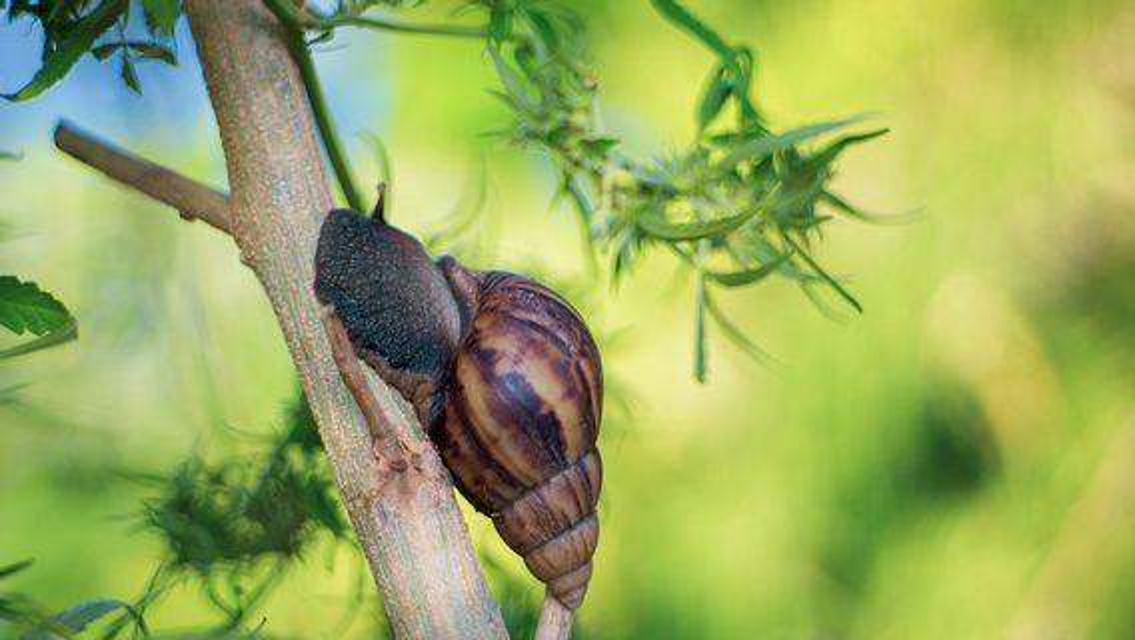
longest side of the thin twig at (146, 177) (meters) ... 0.042
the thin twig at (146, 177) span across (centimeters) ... 0.7
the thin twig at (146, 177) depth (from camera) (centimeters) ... 43.3
